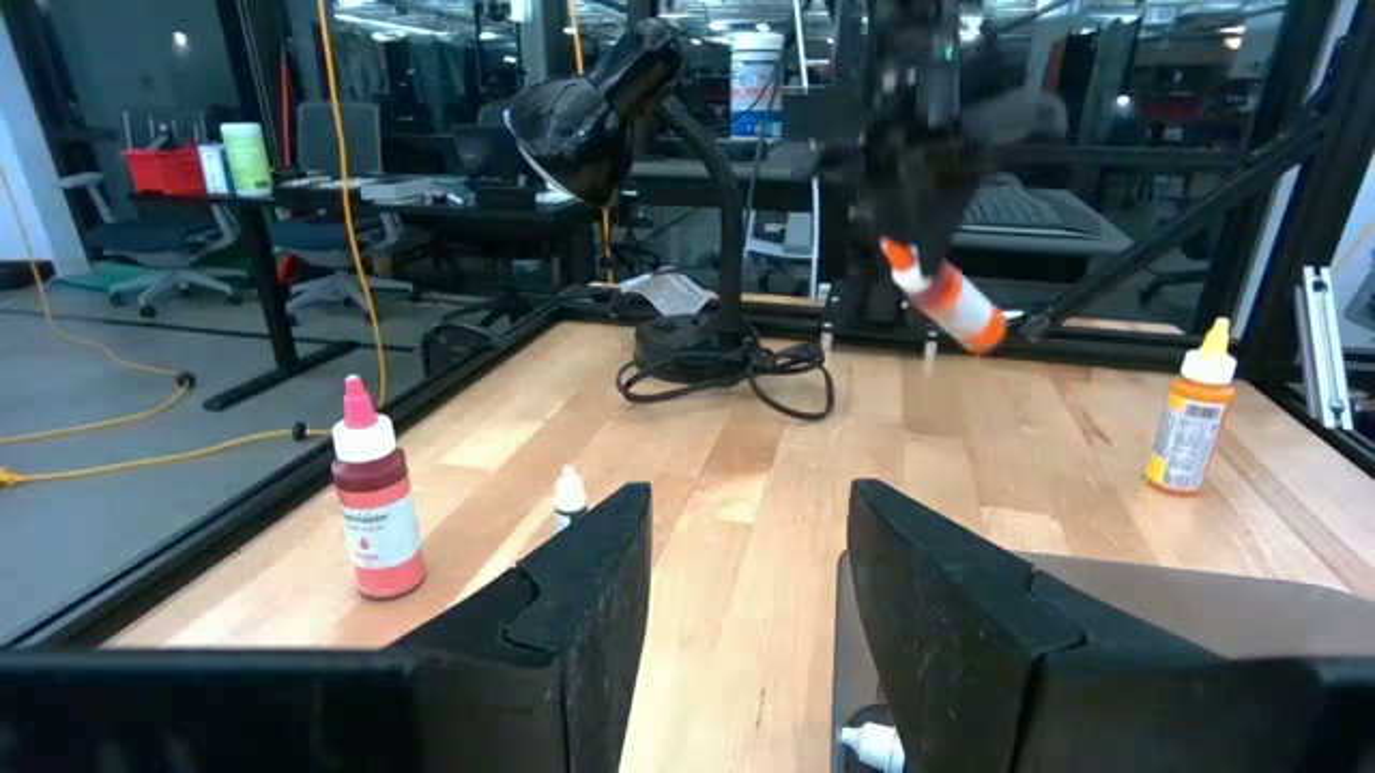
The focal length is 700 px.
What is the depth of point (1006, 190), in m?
1.291
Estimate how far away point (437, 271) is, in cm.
401.3
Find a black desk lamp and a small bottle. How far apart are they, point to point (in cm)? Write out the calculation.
Black desk lamp: at (570, 114), depth ~ 61.0 cm
Small bottle: at (370, 479), depth ~ 34.0 cm
Difference in the image plane ~ 29.2 cm
Depth difference = 61.0 - 34.0 = 27.0 cm
Distance = sqrt(difference in the image plane**2 + depth difference**2) = sqrt(29.2**2 + 27.0**2) = 39.8 cm
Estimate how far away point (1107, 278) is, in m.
0.680
